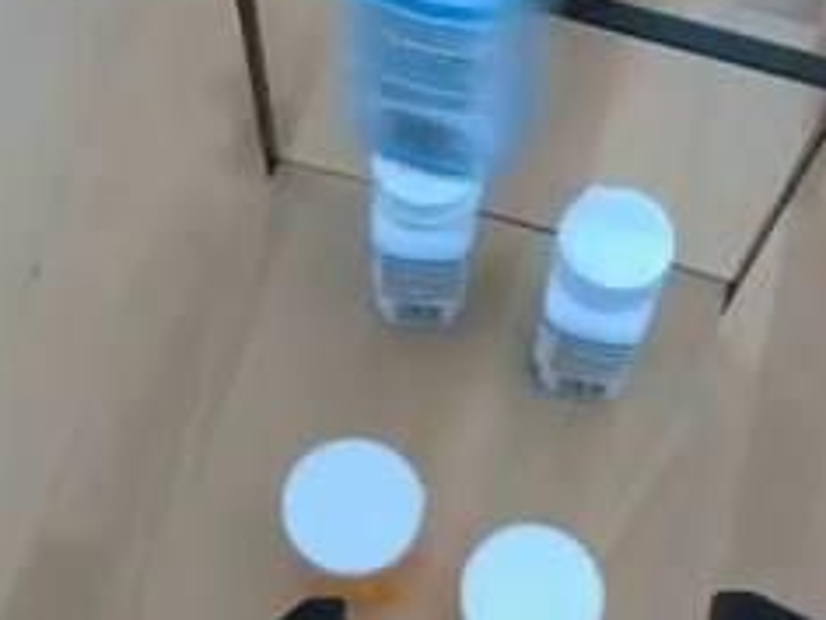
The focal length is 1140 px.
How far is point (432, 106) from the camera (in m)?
0.254
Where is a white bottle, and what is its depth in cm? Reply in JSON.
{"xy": [603, 274], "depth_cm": 37.1}
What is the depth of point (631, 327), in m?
0.392
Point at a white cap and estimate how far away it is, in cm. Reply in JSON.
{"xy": [355, 485], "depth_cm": 36.4}
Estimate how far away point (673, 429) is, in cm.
44.4
